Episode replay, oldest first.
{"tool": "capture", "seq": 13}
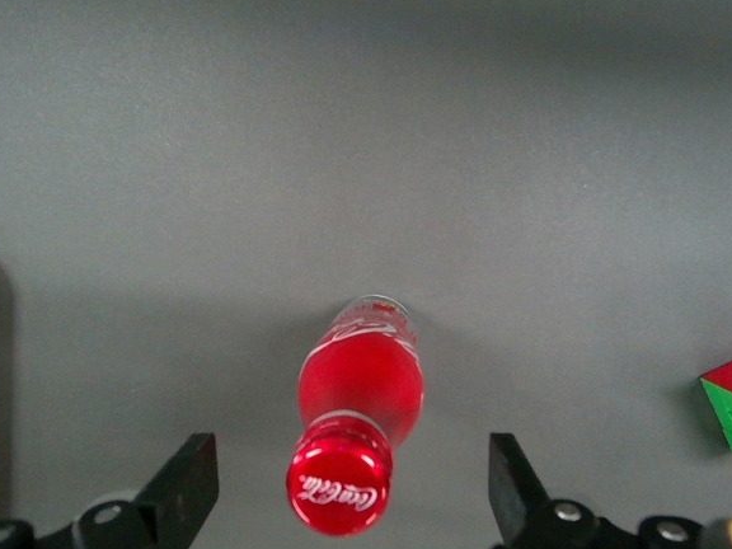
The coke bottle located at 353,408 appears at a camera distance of 15.6 cm.
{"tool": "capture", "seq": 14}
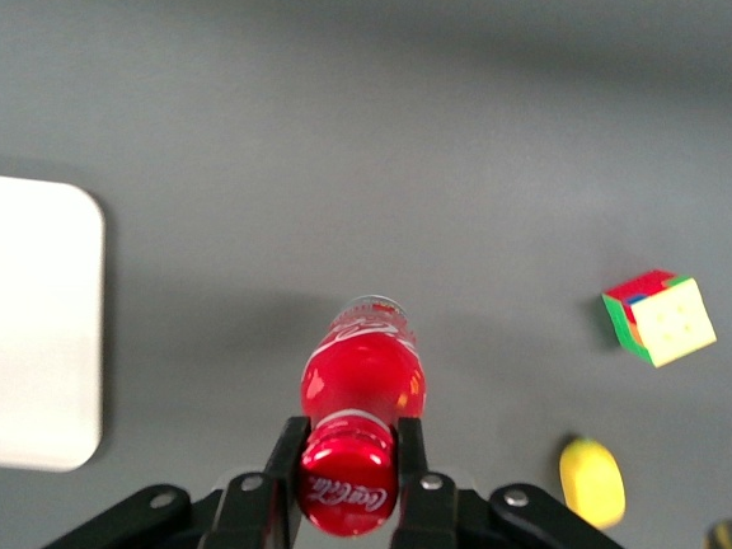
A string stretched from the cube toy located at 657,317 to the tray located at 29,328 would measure 51.6 cm.
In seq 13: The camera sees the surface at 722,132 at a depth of 28.6 cm.
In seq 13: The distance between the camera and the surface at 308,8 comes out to 28.6 cm.
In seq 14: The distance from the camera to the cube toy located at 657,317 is 37.7 cm.
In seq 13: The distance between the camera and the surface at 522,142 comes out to 29.0 cm.
